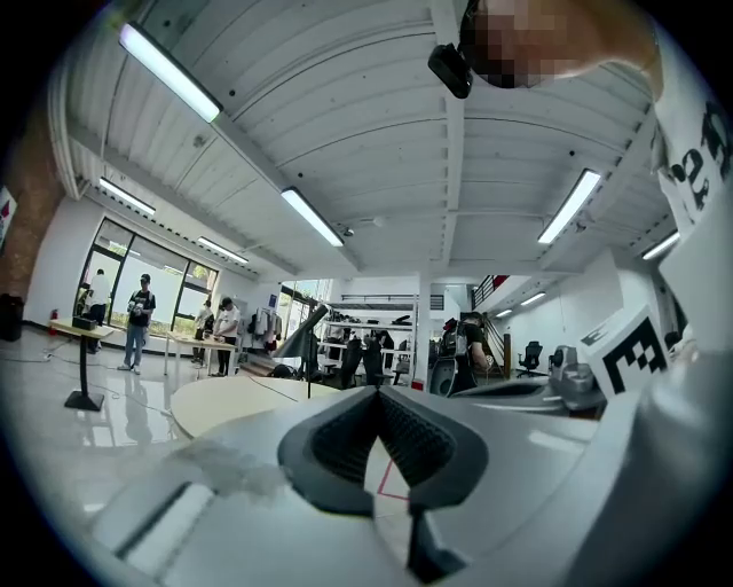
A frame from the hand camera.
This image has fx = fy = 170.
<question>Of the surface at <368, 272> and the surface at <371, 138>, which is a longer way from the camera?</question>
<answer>The surface at <368, 272></answer>
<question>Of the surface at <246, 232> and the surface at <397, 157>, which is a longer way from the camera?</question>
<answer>The surface at <246, 232></answer>
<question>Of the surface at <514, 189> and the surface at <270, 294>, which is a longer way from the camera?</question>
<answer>The surface at <270, 294></answer>
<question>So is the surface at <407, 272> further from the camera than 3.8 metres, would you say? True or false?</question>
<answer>False</answer>
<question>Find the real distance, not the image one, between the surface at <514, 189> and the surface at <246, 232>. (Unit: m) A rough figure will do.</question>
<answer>~3.6 metres</answer>
